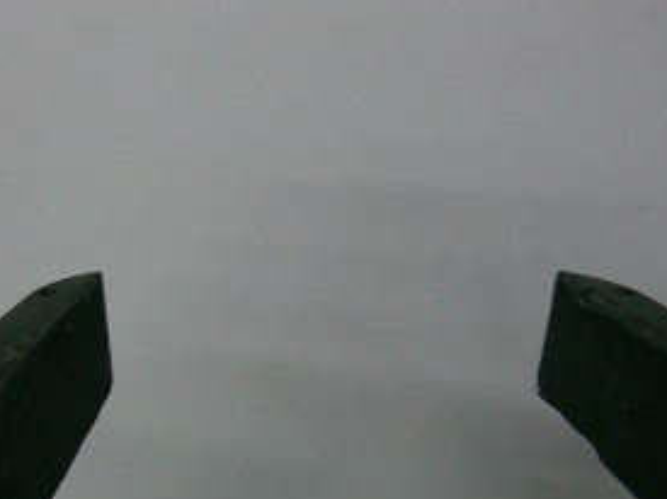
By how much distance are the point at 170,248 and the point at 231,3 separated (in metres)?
0.144

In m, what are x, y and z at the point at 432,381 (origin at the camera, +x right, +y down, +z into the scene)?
(0.023, 0.031, 0.125)

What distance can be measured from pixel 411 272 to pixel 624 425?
0.071m

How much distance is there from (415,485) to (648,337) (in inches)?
2.26

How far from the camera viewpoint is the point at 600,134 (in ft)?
0.567

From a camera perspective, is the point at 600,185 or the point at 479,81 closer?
the point at 600,185

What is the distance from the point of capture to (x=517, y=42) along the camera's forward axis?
0.206 meters

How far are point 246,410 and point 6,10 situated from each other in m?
0.259

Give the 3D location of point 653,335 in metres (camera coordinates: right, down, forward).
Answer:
(0.043, 0.012, 0.075)

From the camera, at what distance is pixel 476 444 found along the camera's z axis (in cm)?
11.6

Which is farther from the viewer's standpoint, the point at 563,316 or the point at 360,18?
the point at 360,18

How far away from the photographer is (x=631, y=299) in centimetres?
8.5

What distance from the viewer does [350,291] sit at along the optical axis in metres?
0.141

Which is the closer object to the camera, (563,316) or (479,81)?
(563,316)

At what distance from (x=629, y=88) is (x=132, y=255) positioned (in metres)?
0.170

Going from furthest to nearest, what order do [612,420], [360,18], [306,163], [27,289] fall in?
[360,18]
[306,163]
[27,289]
[612,420]

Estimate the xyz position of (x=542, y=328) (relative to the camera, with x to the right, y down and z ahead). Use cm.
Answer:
(5.0, 1.9, 13.2)

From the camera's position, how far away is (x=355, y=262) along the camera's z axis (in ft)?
0.483

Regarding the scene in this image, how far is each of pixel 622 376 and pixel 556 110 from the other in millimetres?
123

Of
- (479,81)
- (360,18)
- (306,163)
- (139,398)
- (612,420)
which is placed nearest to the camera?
(612,420)

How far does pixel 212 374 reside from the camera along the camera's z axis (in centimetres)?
12.8

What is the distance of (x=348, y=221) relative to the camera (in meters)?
0.156

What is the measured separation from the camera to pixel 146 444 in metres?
0.117
